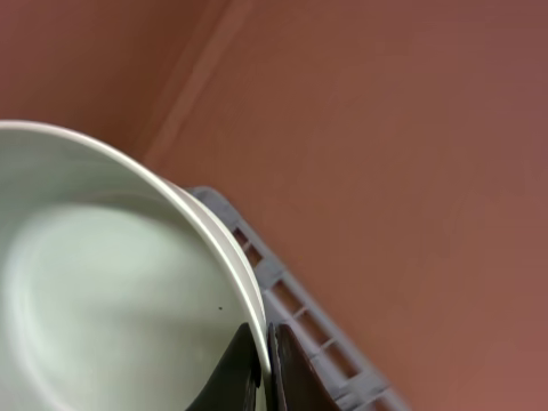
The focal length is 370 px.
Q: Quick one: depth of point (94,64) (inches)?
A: Estimated at 14.9 inches.
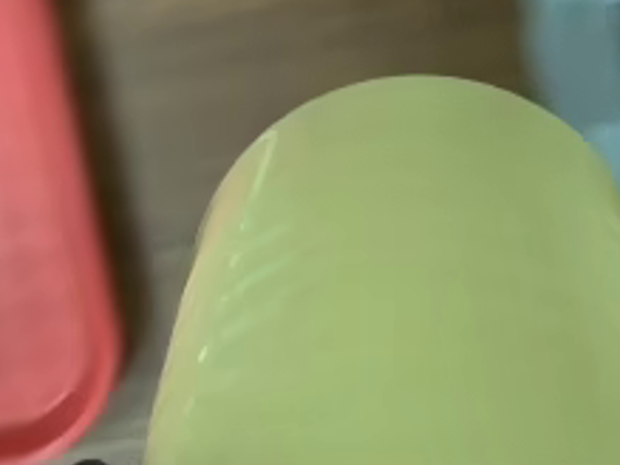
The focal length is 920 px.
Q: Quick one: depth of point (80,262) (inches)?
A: Estimated at 13.9 inches.
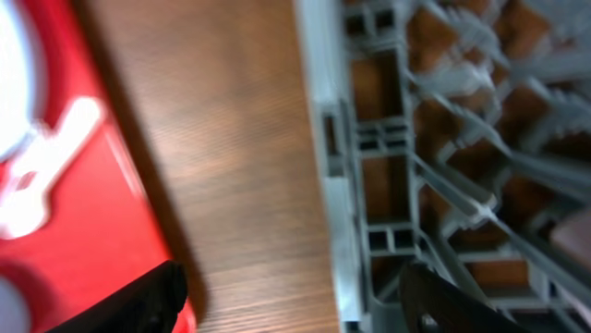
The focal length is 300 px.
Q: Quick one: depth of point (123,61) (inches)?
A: Estimated at 9.3 inches.
